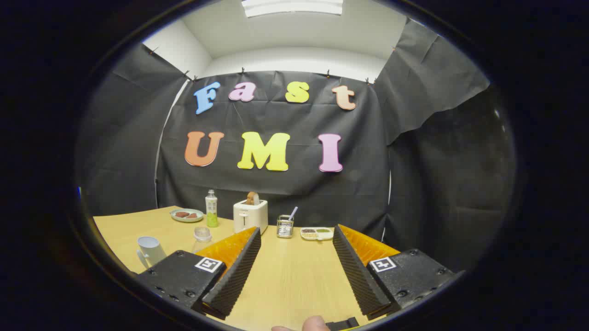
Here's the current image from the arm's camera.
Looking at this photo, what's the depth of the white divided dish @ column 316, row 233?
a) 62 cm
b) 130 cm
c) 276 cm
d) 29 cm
a) 62 cm
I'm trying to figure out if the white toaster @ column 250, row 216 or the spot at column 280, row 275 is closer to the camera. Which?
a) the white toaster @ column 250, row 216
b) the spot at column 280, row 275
b) the spot at column 280, row 275
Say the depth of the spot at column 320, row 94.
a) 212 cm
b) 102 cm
b) 102 cm
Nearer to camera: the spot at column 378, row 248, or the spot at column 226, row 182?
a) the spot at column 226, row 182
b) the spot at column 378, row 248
b) the spot at column 378, row 248
